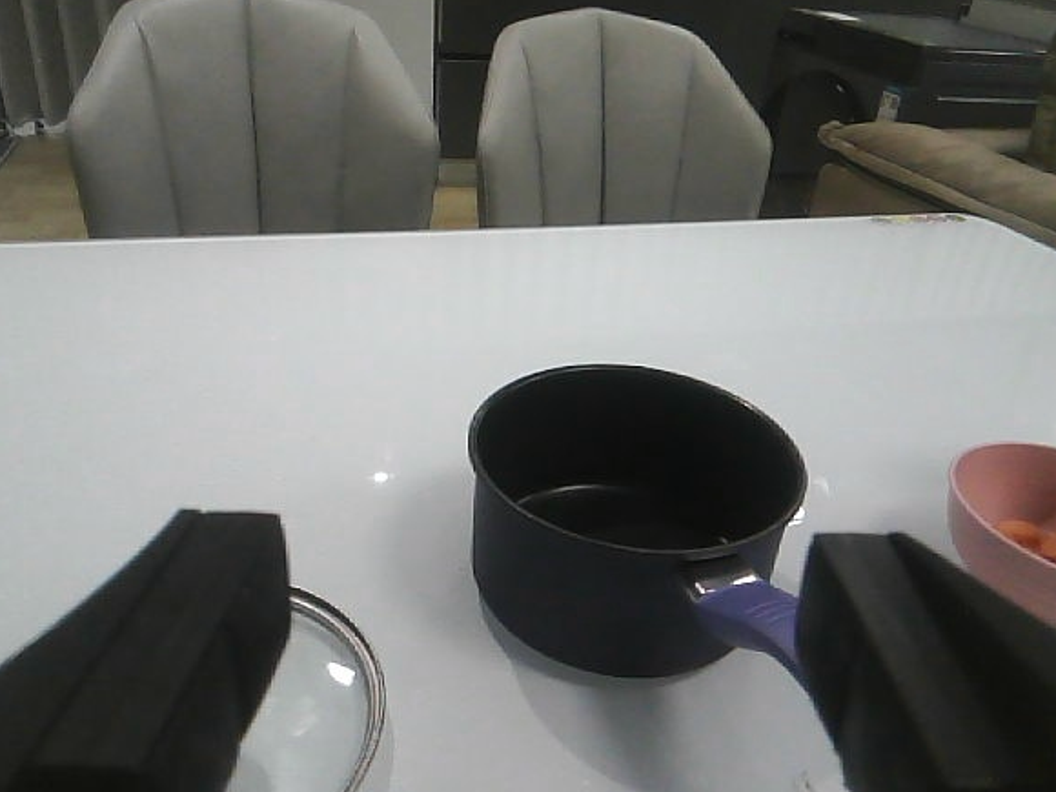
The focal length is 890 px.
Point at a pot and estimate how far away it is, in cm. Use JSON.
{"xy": [639, 490], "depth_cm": 54.5}
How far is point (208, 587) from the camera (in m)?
0.087
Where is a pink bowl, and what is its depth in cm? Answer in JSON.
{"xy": [1040, 485], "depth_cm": 54.1}
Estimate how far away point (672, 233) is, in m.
1.003
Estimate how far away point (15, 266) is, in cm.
77.7
